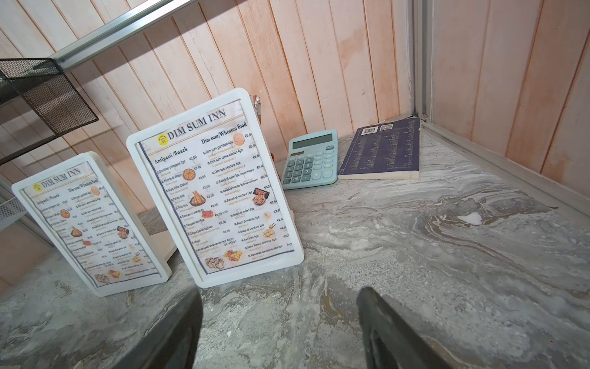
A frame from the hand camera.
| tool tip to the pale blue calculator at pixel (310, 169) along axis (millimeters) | 337 |
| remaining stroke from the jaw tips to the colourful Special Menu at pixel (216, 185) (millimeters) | 182 |
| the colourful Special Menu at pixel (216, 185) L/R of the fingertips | left |
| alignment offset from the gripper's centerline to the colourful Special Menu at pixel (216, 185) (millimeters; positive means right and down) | -92, 39 |
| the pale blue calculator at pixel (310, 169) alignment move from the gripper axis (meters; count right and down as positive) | 0.05, 0.08 |
